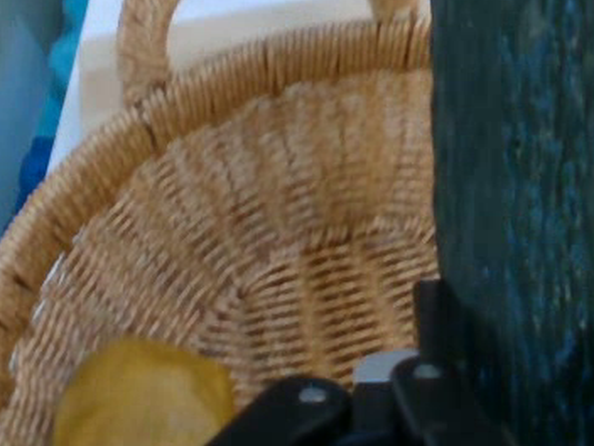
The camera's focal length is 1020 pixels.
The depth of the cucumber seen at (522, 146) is 6 inches.
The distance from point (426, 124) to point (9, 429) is 7 inches.
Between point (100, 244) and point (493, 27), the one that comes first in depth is point (493, 27).
